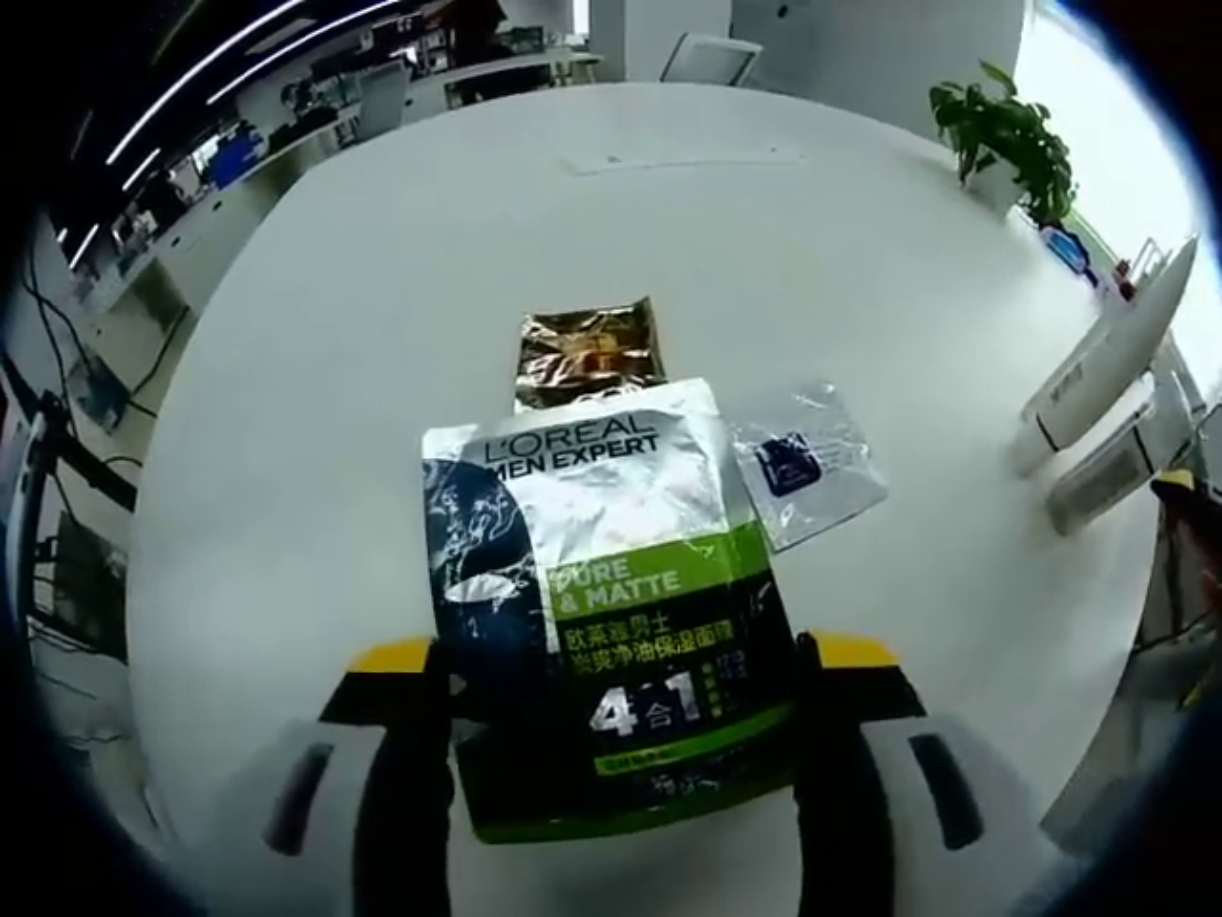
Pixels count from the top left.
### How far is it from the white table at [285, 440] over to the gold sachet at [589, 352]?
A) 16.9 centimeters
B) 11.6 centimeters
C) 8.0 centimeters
A) 16.9 centimeters

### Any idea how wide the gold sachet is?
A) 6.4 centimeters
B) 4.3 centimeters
A) 6.4 centimeters

